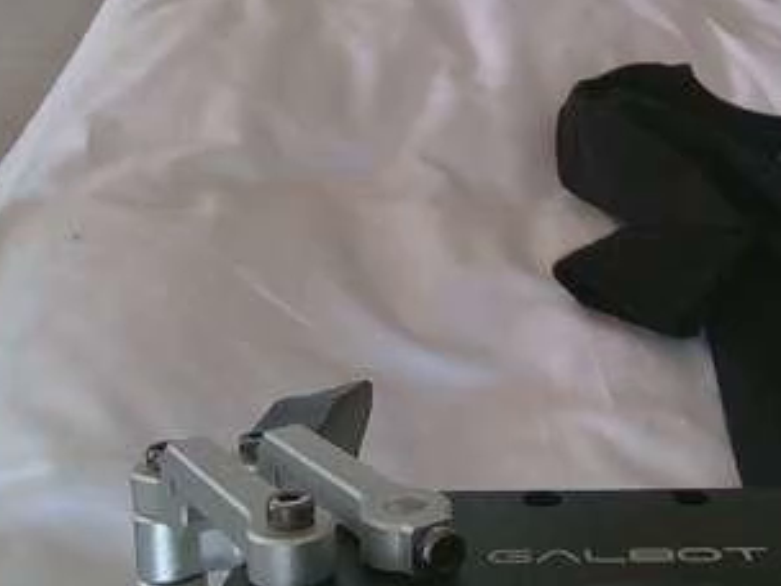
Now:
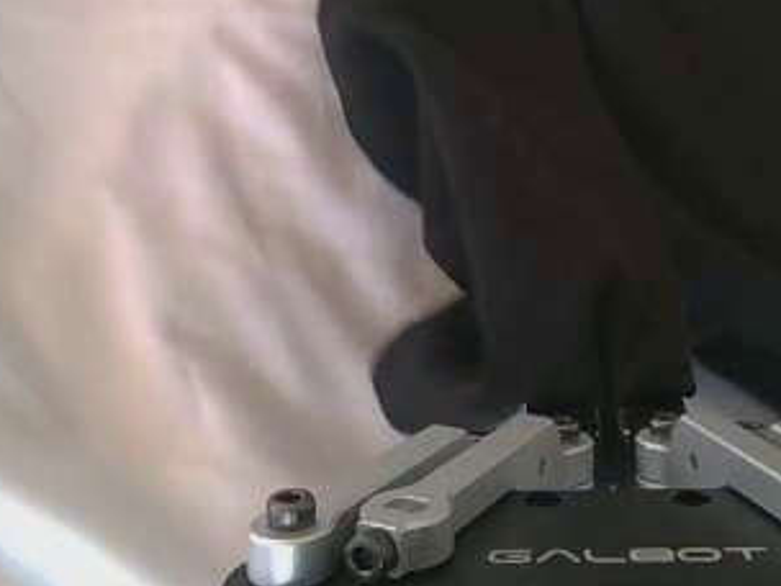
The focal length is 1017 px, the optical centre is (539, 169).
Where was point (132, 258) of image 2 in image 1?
out of view
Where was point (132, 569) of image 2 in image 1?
out of view
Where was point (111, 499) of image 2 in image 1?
out of view
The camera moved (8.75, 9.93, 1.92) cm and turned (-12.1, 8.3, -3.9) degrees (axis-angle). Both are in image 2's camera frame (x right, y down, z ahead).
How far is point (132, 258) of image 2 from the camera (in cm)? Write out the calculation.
Same point in image 1: out of view, so can't triangulate
Estimated depth ≈ 25.8 cm
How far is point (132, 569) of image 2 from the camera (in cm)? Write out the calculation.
Same point in image 1: out of view, so can't triangulate
Estimated depth ≈ 19.1 cm
